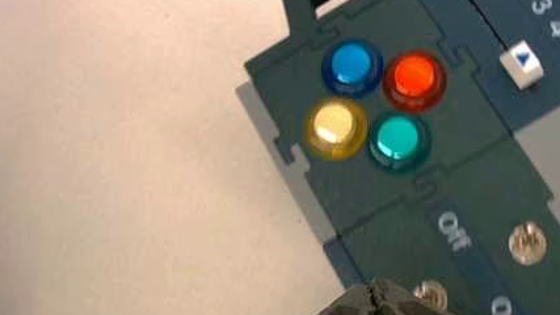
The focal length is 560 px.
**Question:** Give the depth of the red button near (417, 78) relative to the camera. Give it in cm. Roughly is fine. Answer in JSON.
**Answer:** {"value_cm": 28}

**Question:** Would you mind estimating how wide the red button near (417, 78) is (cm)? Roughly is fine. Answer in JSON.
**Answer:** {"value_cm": 3}

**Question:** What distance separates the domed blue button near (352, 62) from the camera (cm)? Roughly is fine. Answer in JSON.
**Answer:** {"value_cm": 29}

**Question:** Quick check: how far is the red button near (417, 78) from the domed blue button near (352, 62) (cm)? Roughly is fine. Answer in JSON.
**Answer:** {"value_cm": 3}

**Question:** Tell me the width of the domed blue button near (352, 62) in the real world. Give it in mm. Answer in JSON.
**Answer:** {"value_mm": 30}

